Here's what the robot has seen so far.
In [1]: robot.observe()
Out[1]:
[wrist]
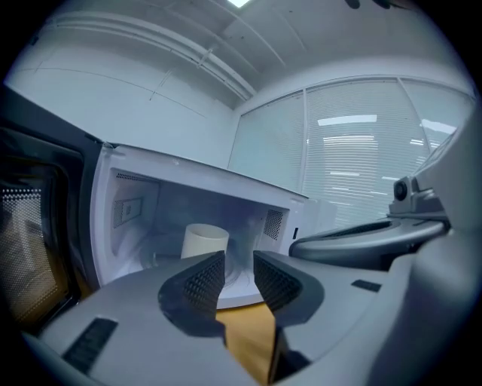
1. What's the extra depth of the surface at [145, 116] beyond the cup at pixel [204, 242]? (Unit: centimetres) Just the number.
93.4
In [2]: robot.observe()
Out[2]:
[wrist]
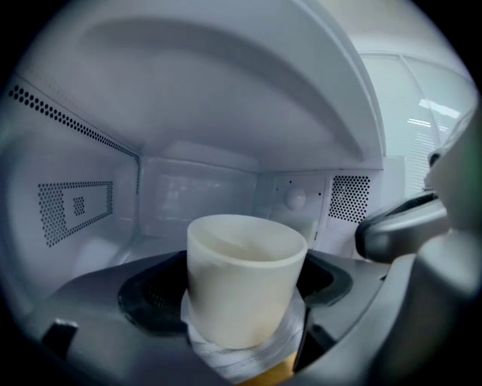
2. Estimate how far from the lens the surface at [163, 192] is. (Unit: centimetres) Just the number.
21.9
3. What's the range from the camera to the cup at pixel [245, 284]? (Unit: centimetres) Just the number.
5.5
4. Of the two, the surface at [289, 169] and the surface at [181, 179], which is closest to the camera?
surface at [289, 169]
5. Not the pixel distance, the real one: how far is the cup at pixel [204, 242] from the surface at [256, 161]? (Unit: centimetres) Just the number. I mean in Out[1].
133.0
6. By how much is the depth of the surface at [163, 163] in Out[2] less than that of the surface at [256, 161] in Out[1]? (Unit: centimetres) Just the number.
117.2
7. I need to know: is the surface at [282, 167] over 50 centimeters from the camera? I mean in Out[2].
No
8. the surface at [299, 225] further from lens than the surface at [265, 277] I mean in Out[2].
Yes
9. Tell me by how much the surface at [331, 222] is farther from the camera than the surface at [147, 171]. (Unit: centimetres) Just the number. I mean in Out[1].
9.1
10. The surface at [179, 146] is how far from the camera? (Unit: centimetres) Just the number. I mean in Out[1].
147.7
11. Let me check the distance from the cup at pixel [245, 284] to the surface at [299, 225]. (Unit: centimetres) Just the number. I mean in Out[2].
15.6
